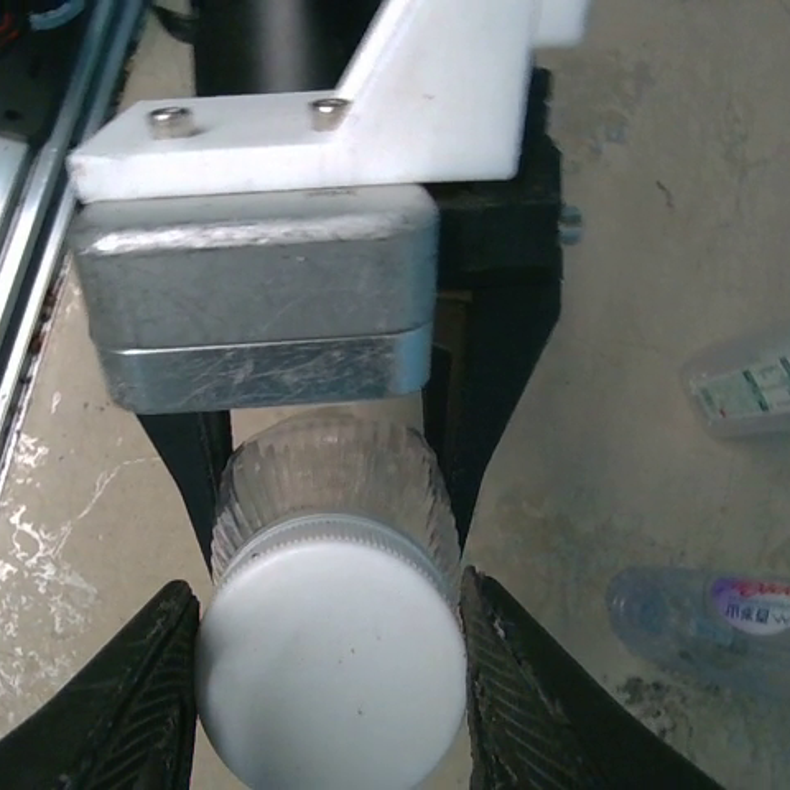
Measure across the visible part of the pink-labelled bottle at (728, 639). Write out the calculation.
Real span ≈ 5.4 cm
Edge pixels: (724, 686), (735, 574)
Span in the image = √((735 − 724)² + (686 − 574)²) = 113 px
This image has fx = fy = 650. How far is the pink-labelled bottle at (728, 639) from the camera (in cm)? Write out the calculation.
Depth = focal length × real span ÷ span in the image = 650 × 5.4 ÷ 113 = 31.1 cm
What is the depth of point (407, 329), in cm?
7.4
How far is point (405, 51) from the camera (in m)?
0.067
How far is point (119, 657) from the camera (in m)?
0.069
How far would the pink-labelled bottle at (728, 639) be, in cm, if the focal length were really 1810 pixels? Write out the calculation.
Depth = focal length × real span ÷ span in the image = 1810 × 5.4 ÷ 113 = 86.5 cm
